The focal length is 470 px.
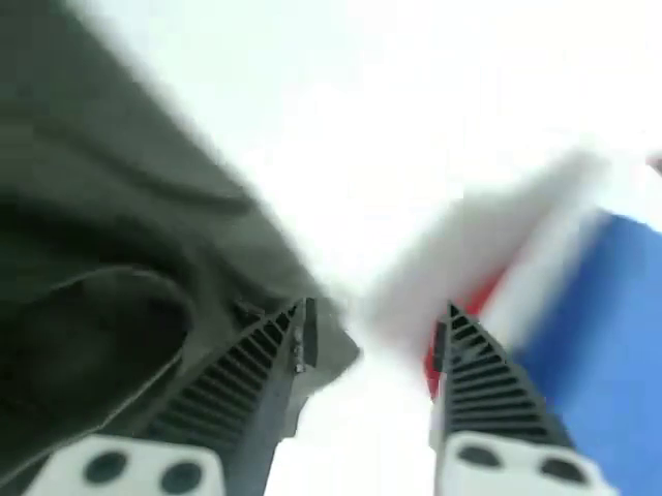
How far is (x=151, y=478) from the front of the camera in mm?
69

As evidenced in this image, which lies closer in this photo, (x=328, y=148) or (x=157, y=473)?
(x=157, y=473)

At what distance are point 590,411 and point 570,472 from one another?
6.2cm

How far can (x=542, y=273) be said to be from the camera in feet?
0.491

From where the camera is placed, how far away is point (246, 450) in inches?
3.30

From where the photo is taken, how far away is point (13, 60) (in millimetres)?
143

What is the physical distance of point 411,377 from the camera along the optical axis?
0.633 ft

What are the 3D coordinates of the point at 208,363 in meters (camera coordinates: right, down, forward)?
(-0.029, 0.025, 0.101)

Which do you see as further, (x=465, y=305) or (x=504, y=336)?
(x=465, y=305)

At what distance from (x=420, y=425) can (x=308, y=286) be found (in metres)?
0.080

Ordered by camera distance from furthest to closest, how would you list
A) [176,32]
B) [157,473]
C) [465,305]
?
1. [465,305]
2. [176,32]
3. [157,473]

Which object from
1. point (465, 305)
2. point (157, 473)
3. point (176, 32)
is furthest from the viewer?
point (465, 305)

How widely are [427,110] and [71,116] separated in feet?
0.385

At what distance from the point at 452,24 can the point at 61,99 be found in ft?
0.422

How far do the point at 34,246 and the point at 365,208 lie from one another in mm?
113

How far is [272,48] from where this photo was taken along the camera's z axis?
0.151 m

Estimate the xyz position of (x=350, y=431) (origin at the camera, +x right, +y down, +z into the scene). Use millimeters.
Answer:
(3, 77, 197)

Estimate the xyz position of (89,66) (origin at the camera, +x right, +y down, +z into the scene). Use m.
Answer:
(-0.079, -0.057, 0.146)

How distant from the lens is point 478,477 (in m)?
0.071

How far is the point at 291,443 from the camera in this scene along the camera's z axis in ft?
0.640

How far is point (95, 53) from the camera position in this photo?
145mm

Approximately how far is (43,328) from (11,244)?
0.098 ft

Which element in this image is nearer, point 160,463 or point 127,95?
point 160,463
